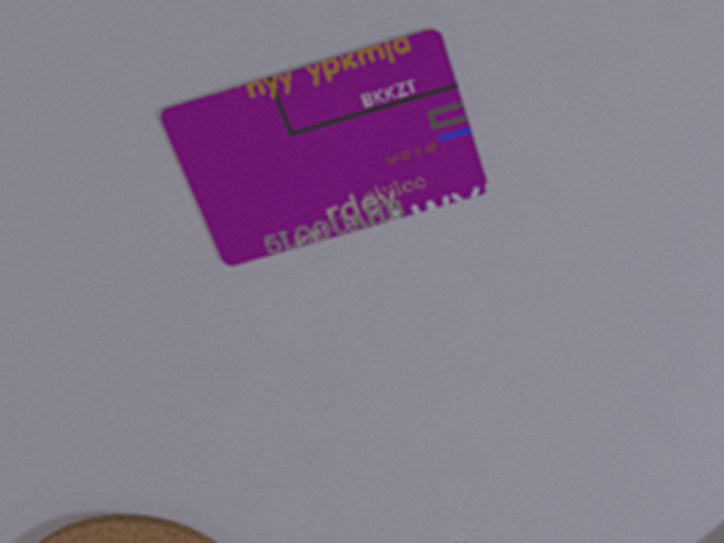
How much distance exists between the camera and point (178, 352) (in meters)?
0.352

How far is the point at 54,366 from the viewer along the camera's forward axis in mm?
356

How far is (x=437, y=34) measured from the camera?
0.299 m

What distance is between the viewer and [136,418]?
0.364 metres

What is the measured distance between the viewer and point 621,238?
327 millimetres

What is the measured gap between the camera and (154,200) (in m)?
0.327

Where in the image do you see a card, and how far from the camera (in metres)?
[328, 148], 0.316 metres

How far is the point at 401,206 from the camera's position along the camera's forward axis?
32.4 cm
